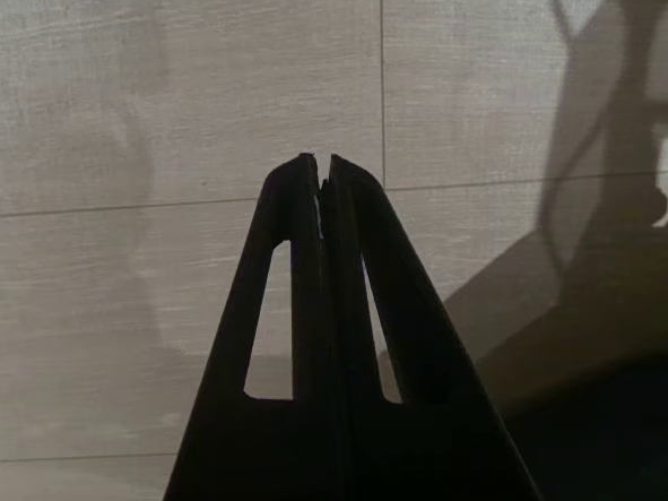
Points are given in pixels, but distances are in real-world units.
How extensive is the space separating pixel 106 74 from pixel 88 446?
0.28 meters

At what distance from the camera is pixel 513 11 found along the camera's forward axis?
1.379ft

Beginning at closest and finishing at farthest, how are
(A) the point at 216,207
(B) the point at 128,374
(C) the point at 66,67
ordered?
(C) the point at 66,67
(A) the point at 216,207
(B) the point at 128,374

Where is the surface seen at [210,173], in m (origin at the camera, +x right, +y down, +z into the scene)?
(-0.077, -0.048, 0.447)

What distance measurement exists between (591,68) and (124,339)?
34.1 cm

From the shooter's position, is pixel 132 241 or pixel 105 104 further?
pixel 132 241

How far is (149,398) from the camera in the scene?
51.6cm

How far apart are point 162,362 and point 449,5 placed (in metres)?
0.30

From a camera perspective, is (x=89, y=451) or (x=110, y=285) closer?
(x=110, y=285)

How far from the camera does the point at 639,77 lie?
0.44m

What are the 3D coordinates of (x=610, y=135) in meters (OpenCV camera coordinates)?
(0.165, -0.070, 0.459)

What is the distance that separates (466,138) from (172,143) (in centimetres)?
17.8

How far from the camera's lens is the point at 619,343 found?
526mm

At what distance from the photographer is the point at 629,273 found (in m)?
0.50

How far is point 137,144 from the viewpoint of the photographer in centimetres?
43.5

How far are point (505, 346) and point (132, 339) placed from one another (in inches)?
10.04

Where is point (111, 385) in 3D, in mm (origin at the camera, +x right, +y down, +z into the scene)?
(-157, 94, 510)

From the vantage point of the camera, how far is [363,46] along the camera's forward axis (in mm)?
422

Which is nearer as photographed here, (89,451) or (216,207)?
(216,207)

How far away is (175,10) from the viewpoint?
1.323ft

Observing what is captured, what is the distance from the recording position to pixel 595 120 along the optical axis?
0.45m

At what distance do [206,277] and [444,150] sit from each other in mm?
172

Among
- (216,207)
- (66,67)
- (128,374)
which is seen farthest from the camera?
(128,374)
